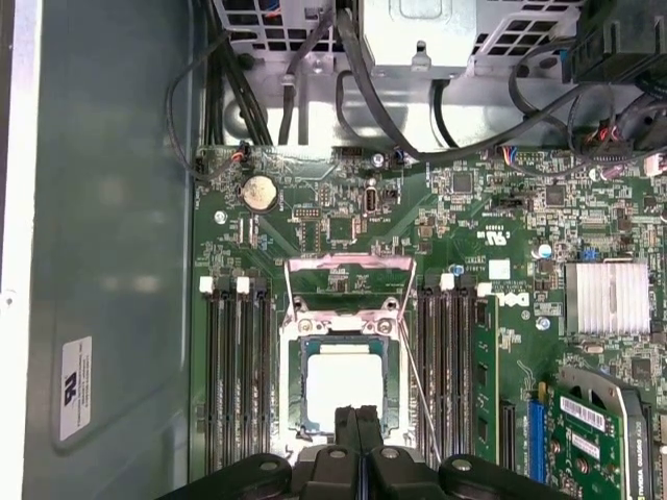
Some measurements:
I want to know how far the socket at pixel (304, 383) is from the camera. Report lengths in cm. ~23.8 cm
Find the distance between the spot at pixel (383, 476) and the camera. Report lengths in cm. ~9.8 cm
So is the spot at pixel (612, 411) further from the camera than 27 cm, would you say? no
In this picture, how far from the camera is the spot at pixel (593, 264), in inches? ~9.6 in
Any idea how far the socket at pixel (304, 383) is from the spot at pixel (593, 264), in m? ~0.185 m
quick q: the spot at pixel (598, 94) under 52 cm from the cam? yes
